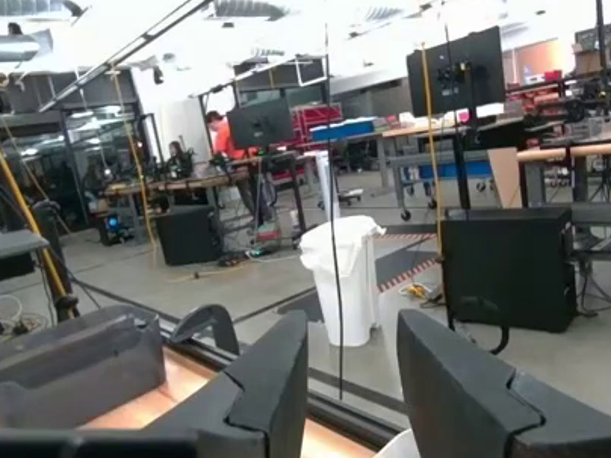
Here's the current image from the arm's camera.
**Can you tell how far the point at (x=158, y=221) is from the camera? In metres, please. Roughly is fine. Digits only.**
4.9

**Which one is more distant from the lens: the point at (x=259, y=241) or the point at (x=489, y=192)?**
point at (x=259, y=241)

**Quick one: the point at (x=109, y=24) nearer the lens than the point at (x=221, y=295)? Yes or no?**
No.

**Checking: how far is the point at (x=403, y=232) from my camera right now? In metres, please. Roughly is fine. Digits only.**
4.5

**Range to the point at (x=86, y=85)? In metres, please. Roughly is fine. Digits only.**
5.2

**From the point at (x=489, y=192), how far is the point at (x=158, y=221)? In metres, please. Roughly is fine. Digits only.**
3.1

